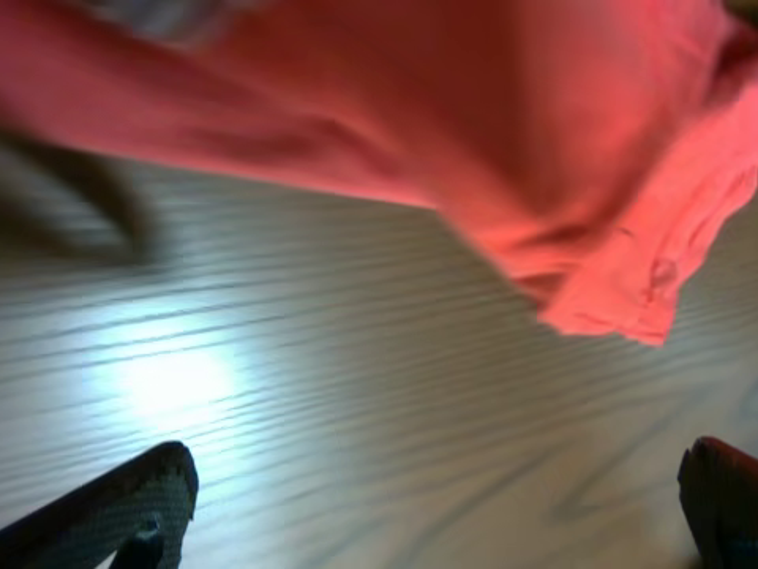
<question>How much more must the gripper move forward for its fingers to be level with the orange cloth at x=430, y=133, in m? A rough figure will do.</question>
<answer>0.06 metres</answer>
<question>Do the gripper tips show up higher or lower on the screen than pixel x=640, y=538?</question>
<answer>higher</answer>
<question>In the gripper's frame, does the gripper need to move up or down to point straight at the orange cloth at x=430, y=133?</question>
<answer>up</answer>
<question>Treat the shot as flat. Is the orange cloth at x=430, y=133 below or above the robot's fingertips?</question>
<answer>above</answer>
